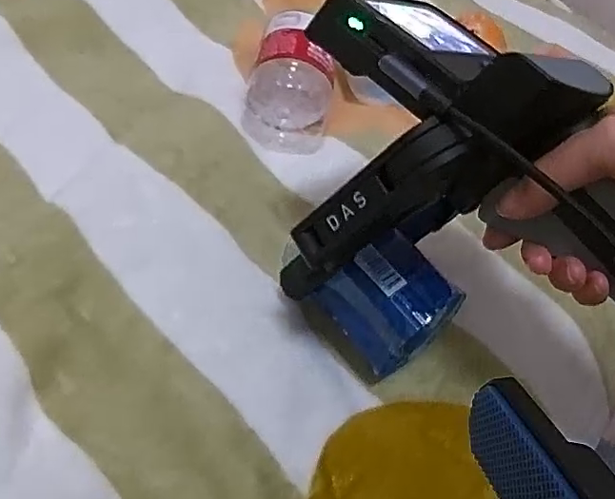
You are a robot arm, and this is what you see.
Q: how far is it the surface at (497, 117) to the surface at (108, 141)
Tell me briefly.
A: Looks like 276 millimeters.
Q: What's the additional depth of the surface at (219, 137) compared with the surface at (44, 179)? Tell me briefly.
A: Approximately 54 millimeters.
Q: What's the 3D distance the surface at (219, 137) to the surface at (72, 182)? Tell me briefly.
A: Close to 109 millimeters.
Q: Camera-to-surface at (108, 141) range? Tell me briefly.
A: The depth is 389 millimeters.
